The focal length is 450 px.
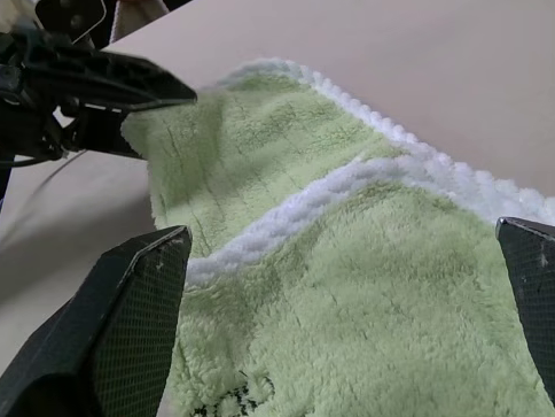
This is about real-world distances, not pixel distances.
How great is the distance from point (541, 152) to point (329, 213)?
0.087m

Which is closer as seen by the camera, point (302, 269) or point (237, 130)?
point (302, 269)

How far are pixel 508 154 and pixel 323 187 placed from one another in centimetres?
7.7

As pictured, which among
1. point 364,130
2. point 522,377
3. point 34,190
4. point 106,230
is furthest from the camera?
point 34,190

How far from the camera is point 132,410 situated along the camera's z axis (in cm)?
6.9

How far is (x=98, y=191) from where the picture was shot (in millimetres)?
318

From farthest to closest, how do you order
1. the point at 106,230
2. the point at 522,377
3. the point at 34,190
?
the point at 34,190 > the point at 106,230 > the point at 522,377

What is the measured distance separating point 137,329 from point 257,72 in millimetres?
213

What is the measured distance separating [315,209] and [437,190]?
0.040m

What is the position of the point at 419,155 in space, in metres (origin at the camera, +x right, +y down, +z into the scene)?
(0.049, -0.018, 0.152)

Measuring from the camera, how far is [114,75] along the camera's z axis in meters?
0.215

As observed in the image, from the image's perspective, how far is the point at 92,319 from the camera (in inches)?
2.50

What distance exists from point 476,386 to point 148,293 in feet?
0.271

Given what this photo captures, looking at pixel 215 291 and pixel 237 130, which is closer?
pixel 215 291

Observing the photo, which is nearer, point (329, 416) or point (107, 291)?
point (107, 291)

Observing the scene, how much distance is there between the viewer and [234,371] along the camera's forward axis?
12.6 centimetres

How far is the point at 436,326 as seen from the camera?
0.120 meters

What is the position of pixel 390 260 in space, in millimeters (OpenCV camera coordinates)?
(34, 15, 133)

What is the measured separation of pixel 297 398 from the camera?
119 millimetres

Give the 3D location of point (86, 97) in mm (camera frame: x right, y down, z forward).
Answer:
(-90, -52, 217)

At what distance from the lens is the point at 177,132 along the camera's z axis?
0.759ft

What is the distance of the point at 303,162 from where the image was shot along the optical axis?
0.202 metres
